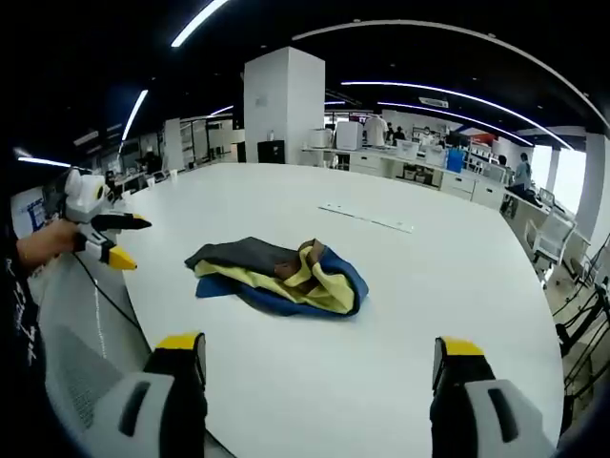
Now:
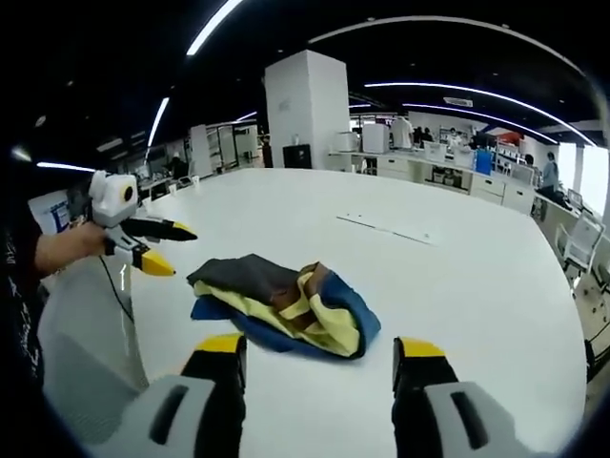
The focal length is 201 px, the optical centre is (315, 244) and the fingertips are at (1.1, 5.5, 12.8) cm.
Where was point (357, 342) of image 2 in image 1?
[353, 300]
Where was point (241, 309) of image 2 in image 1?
[247, 282]
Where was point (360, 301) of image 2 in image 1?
[352, 269]
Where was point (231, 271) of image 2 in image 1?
[233, 251]
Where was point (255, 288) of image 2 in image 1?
[258, 263]
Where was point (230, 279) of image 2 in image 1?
[233, 257]
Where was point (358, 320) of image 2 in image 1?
[353, 282]
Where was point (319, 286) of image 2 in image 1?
[319, 257]
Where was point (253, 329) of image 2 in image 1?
[260, 298]
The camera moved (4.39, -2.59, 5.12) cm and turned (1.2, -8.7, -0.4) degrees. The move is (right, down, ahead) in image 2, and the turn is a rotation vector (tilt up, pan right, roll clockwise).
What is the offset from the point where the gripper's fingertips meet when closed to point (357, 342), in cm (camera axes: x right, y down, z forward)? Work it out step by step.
Same point in image 1: (353, 300)
Lens distortion: too large to triangulate
Estimated depth ≈ 20.4 cm
Right of the camera ≈ 4.8 cm
Down from the camera ≈ 11.0 cm
From the fingertips = (right, down, depth) - fingertips = (4.8, 11.0, 20.4) - (1.1, 5.5, 12.8) = (3.7, 5.5, 7.6) cm
Is that point where the fingertips would close? no
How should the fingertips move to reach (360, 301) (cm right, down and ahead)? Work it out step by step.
Same point in image 1: (352, 269)
Lens distortion: too large to triangulate
Estimated depth ≈ 22.9 cm
Right of the camera ≈ 5.3 cm
Down from the camera ≈ 6.9 cm
From the fingertips = (right, down, depth) - fingertips = (5.3, 6.9, 22.9) - (1.1, 5.5, 12.8) = (4.2, 1.4, 10.1) cm
Is that point where the fingertips would close? no
